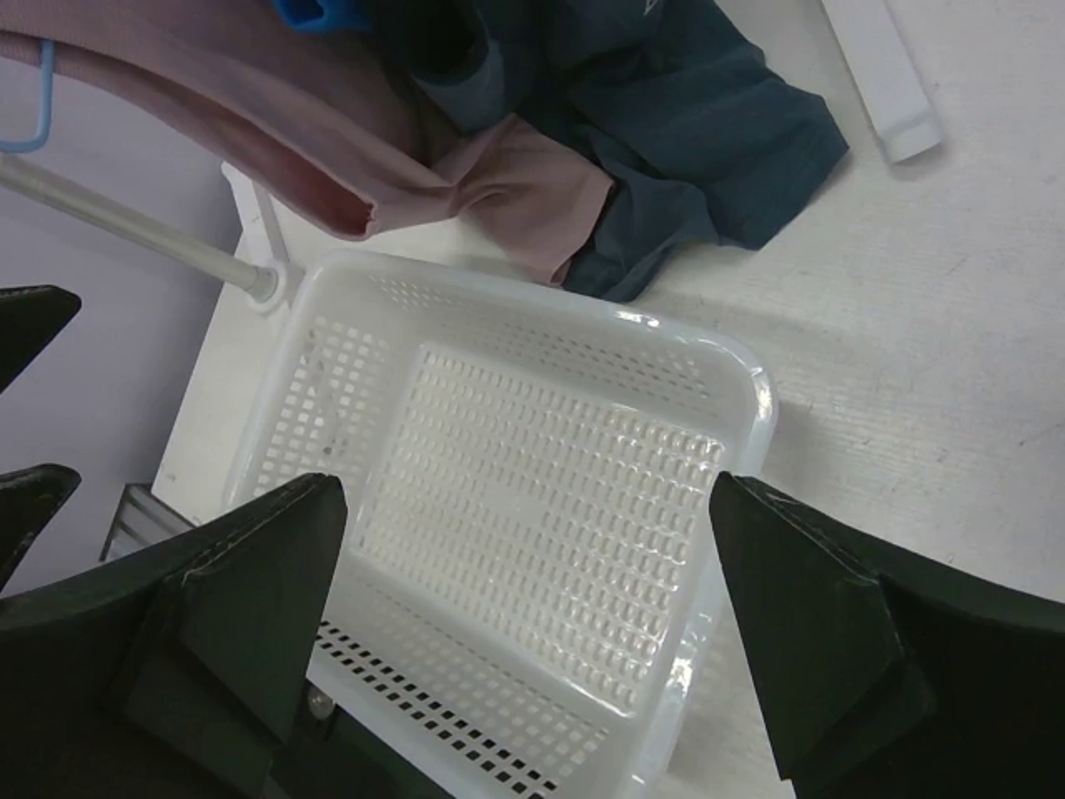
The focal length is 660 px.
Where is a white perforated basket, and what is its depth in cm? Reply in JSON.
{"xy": [759, 392], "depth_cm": 29.5}
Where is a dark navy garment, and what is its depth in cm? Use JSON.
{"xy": [698, 117], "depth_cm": 42.3}
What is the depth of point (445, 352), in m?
0.522
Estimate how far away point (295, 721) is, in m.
0.527
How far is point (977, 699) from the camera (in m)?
0.064
